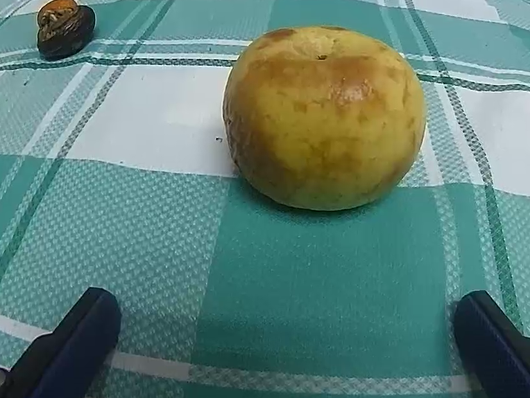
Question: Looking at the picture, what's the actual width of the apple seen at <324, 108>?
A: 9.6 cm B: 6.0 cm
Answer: B

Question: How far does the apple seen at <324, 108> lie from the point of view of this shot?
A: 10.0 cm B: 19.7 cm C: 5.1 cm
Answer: A

